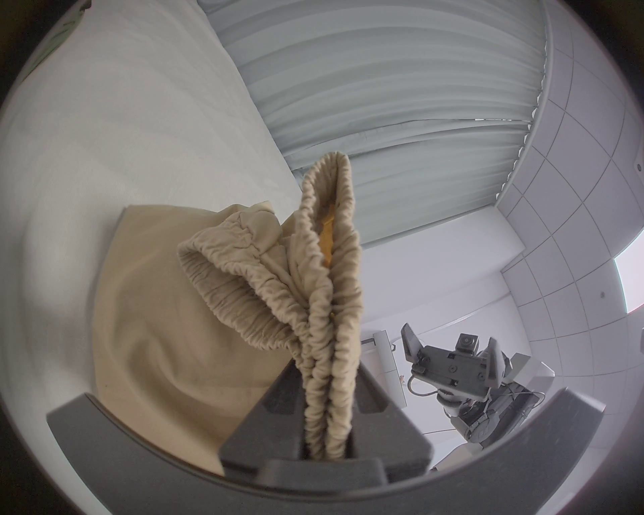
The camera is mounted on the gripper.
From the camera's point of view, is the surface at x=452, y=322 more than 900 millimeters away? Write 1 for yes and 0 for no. 1
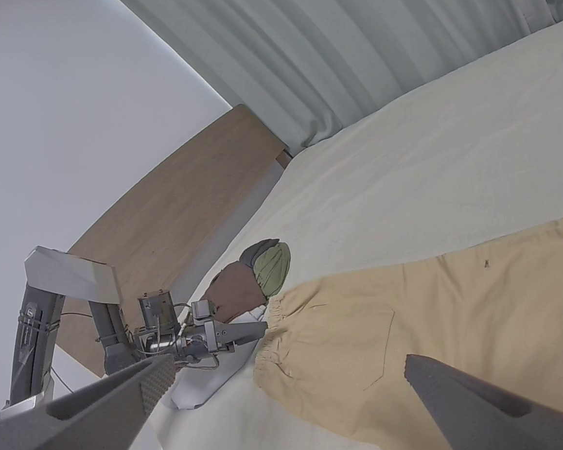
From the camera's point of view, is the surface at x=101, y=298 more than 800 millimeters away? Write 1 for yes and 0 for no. 0
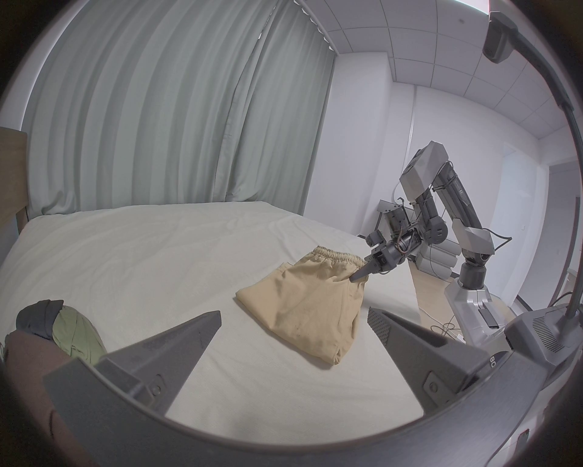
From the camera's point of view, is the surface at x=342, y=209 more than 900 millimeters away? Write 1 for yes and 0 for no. 1
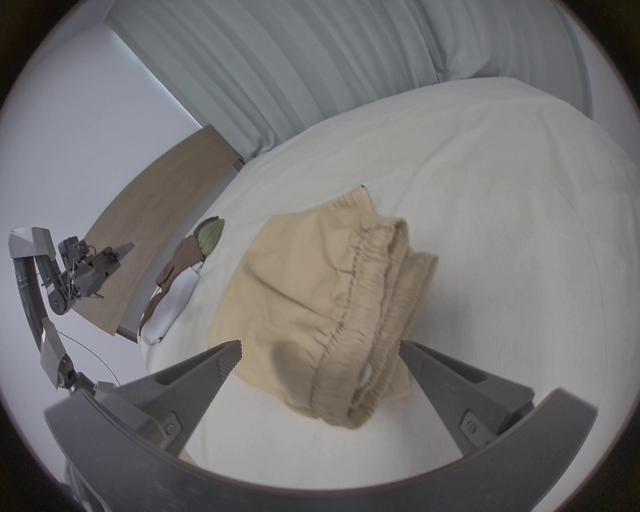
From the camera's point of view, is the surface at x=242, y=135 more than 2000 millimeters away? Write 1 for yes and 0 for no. 0
